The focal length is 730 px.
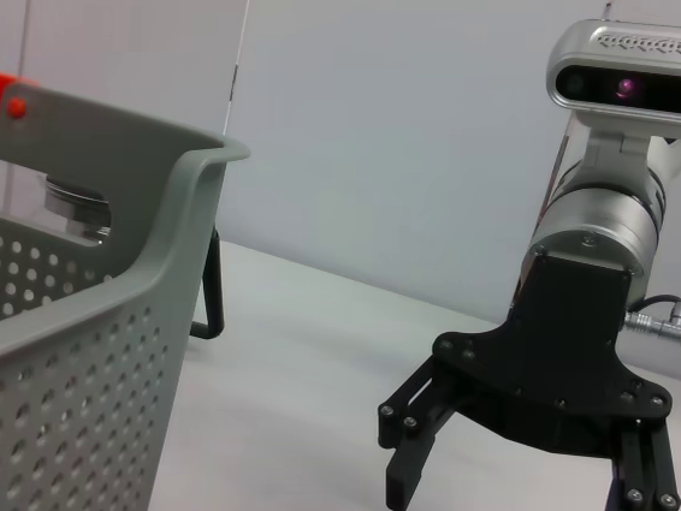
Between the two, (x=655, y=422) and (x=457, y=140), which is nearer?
(x=655, y=422)

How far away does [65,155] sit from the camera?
0.32 m

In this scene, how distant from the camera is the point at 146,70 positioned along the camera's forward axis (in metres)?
0.91

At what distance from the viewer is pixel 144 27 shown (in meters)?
0.90

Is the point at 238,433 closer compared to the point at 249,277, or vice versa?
the point at 238,433

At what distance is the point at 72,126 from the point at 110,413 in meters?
0.14

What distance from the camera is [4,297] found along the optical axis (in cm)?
34.2

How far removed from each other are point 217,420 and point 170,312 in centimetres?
22.7

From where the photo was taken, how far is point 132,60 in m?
0.91

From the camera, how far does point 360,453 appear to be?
0.47m

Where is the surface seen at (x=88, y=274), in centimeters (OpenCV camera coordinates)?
(-11.3, 0.9, 32.9)

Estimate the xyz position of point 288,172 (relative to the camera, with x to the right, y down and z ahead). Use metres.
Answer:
(-0.063, -0.100, 0.880)

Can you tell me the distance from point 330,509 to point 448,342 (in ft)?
0.45

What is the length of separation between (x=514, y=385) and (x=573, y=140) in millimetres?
536

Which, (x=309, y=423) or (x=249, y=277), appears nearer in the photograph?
(x=309, y=423)

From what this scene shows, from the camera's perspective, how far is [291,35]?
2.794 feet

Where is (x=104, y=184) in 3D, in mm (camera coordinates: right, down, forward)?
(-103, -31, 318)

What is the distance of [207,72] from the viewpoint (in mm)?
890

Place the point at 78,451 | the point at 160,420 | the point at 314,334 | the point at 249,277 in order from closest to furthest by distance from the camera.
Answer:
the point at 78,451, the point at 160,420, the point at 314,334, the point at 249,277

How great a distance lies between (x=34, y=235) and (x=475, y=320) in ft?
1.89

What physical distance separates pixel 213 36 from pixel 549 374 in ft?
2.28

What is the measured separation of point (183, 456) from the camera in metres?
0.42

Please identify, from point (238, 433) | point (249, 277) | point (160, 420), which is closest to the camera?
point (160, 420)
